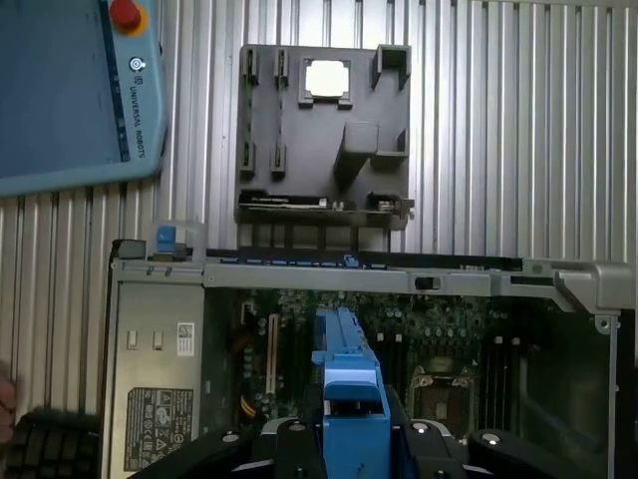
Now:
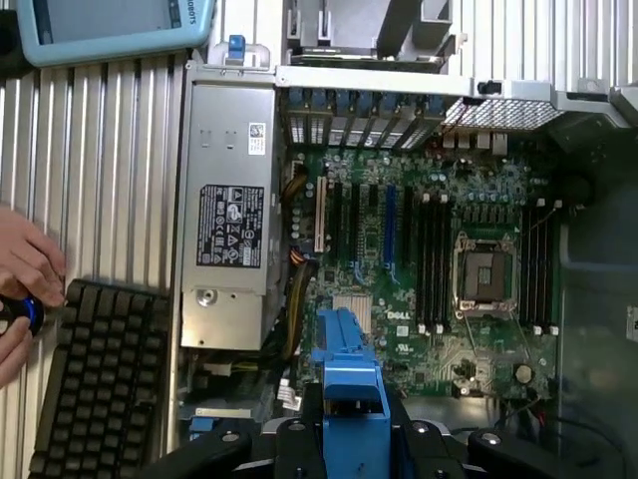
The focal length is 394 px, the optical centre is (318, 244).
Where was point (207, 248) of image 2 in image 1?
[135, 453]
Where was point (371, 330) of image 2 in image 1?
hidden
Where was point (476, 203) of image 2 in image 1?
[432, 337]
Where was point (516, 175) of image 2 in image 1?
[476, 307]
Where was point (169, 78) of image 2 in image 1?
[122, 203]
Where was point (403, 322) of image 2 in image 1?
hidden
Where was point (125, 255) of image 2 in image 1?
[77, 387]
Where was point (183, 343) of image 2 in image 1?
out of view
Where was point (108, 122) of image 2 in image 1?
[58, 250]
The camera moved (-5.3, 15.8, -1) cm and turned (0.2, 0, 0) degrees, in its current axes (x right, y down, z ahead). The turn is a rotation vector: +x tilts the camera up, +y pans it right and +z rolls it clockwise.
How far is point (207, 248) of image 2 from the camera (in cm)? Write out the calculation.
Match in image 1: (135, 453)
Lens distortion: small
Corrected for the turn = (135, 453) rotated by (-0.2, 0, 0) degrees = (135, 455)
Shift in y = 455 − 248 = 207 px
Pixels from centre = 455 − 244 = 211 px
Depth = (focal length × move down − pixels from centre × move ahead) ÷ shift = (394 × 15.8 − 211 × (-1)) ÷ 207 = (6225.2 − (-211)) ÷ 207 = 6436.2 ÷ 207 = 31.1 cm
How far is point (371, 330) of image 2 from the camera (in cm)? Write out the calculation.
Match in image 1: hidden, so can't triangulate
Depth ≈ 45.6 cm
